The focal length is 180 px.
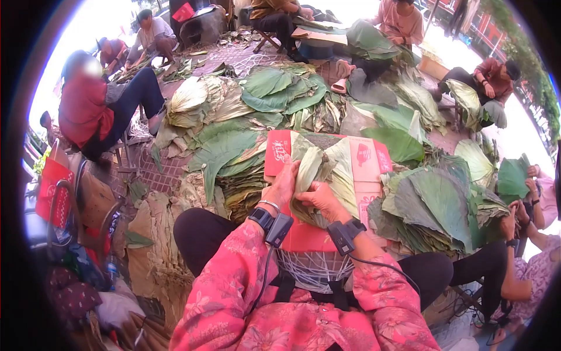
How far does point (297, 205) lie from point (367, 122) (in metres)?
0.601

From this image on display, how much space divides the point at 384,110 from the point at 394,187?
60.3 centimetres

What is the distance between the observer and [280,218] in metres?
0.364

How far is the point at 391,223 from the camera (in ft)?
1.677

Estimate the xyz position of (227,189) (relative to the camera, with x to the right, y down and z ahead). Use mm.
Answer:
(-266, 32, 655)

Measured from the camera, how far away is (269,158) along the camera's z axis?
0.564m

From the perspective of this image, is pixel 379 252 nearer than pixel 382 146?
Yes

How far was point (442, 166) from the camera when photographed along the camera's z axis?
765mm

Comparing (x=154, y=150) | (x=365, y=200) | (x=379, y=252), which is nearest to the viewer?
(x=379, y=252)

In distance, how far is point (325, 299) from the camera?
0.342 meters

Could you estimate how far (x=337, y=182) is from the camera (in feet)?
1.700

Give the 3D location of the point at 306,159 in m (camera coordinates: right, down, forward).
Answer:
(0.026, -0.056, 0.477)

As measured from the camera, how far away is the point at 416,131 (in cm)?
70.3

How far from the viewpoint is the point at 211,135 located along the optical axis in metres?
0.840

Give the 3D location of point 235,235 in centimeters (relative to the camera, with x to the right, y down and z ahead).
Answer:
(-11.9, 10.5, 32.1)

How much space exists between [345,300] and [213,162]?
2.358 ft

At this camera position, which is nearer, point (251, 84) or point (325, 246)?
point (325, 246)

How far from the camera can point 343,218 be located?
376 mm

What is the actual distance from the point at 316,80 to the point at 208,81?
0.667 metres

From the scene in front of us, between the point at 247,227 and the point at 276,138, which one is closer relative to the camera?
the point at 247,227

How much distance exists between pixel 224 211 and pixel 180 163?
1.566ft

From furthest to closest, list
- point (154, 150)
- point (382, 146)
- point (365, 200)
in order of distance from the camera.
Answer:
point (154, 150), point (382, 146), point (365, 200)

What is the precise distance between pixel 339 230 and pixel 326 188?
0.417ft
